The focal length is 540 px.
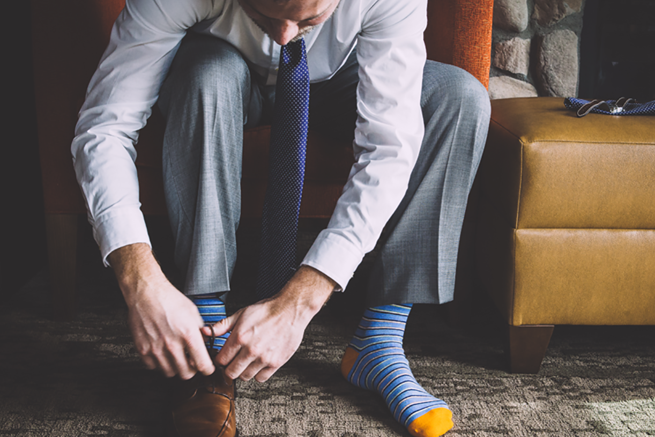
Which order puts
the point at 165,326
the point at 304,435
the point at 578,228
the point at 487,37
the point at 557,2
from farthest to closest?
the point at 557,2, the point at 487,37, the point at 578,228, the point at 304,435, the point at 165,326

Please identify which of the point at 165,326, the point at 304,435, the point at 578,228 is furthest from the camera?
the point at 578,228

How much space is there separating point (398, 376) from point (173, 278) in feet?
2.49

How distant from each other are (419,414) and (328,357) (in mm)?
258

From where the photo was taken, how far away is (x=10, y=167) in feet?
3.87

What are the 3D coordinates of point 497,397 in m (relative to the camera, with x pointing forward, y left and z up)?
(0.84, -0.27, -0.28)

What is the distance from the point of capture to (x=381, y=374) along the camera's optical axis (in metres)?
0.81

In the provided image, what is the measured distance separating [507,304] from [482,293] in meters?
0.44

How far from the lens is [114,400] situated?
81cm

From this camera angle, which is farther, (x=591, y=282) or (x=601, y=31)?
(x=601, y=31)

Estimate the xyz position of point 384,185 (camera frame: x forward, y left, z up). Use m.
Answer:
(0.71, -0.08, 0.04)

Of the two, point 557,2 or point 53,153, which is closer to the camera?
point 53,153

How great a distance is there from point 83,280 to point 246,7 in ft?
3.02

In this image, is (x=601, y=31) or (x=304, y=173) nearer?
(x=304, y=173)

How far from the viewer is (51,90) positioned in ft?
3.19

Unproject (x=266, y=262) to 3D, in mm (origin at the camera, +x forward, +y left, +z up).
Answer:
(807, 92, -66)

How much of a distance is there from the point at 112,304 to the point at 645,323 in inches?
41.2

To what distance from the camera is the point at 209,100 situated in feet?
2.42

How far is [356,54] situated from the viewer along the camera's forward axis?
0.91 metres

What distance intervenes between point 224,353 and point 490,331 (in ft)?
2.17

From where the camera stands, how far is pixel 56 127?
3.24 feet

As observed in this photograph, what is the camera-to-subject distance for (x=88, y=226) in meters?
1.46

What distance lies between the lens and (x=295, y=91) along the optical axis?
2.49 ft
